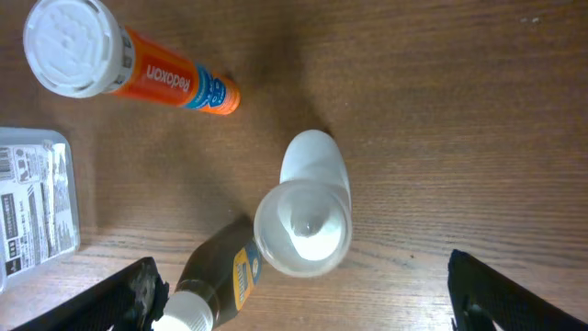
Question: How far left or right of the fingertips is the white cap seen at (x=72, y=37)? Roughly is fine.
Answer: The TCP must translate sideways to align with the white cap seen at (x=72, y=37), by 7 centimeters left.

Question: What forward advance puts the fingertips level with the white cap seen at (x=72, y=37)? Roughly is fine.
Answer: The approach depth from the fingertips to the white cap seen at (x=72, y=37) is about 3 centimeters.

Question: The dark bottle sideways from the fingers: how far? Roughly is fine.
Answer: The TCP must translate sideways to align with the dark bottle, by 4 centimeters left.

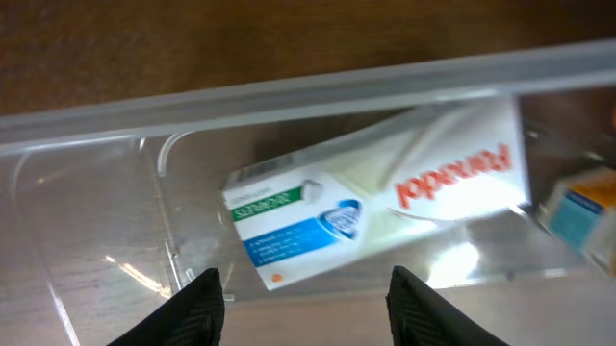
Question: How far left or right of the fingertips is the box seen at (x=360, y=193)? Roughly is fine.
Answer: The TCP must translate sideways to align with the box seen at (x=360, y=193), by 2 centimeters right.

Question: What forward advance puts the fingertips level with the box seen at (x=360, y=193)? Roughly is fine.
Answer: The approach depth from the fingertips to the box seen at (x=360, y=193) is about 4 centimeters.

